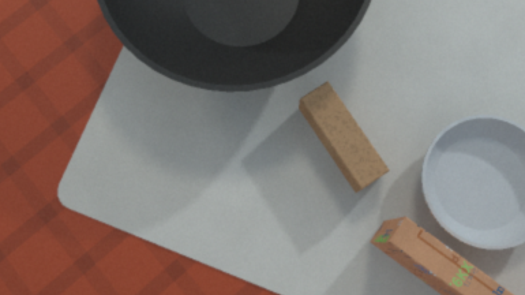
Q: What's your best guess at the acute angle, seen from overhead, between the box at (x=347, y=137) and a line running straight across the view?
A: 57 degrees
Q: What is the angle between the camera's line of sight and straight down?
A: 9 degrees
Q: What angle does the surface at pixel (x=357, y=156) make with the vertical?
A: 90 degrees
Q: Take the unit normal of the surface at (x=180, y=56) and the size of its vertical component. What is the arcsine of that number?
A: 38 degrees
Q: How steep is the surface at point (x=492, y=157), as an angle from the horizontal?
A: 0 degrees
